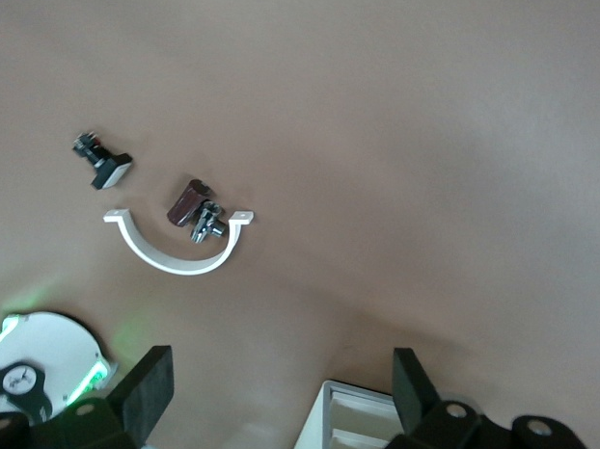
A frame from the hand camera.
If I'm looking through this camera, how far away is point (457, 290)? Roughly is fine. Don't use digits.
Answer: Fifty-two centimetres
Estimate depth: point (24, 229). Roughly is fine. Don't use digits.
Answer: Fifty-five centimetres
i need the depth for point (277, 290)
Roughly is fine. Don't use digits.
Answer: Fifty-five centimetres
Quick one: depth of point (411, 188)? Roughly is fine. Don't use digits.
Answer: Forty-five centimetres
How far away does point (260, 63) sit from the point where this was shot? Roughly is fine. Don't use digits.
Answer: Forty-one centimetres
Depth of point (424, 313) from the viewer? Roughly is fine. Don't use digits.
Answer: Fifty-four centimetres
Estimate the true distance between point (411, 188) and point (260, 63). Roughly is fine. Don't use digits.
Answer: Twenty-three centimetres
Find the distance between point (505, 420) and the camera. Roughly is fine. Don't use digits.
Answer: Sixty-three centimetres
